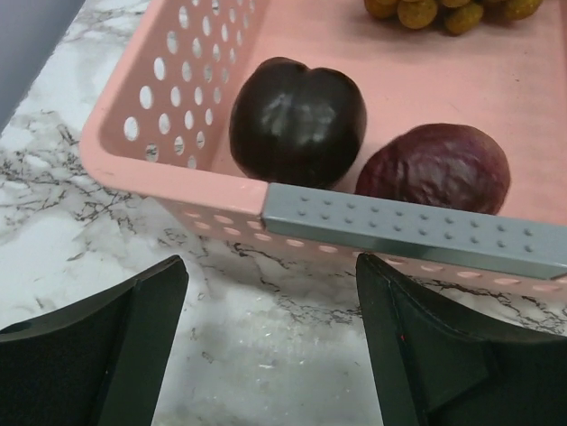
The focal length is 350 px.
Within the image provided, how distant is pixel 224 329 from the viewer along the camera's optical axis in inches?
6.46

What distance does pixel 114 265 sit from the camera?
0.183 meters

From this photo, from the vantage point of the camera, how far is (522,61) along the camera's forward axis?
8.42 inches

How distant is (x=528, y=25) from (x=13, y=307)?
343 millimetres

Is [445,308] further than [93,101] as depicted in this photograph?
No

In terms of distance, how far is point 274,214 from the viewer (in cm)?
10.4

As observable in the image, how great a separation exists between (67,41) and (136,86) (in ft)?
0.597

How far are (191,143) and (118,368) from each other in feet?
0.372

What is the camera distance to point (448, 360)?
6.6 cm

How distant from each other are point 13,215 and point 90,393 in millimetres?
174

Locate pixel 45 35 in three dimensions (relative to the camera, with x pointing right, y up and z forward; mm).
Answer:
(-185, 138, 276)

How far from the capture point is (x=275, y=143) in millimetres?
145

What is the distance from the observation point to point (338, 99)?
14.7 centimetres

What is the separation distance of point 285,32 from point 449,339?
0.229 meters

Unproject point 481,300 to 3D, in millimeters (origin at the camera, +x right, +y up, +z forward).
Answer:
(91, -40, 159)

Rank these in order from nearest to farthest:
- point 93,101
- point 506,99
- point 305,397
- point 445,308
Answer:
point 445,308
point 305,397
point 506,99
point 93,101

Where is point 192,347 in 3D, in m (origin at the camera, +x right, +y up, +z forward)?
(-0.042, -0.062, 0.162)

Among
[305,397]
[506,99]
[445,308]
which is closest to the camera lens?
[445,308]

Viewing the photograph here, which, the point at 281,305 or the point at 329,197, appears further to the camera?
the point at 281,305

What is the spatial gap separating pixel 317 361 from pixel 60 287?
0.444ft

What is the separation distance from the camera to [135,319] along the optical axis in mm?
98

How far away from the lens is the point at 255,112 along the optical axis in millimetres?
148

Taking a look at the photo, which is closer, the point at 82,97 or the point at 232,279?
the point at 232,279
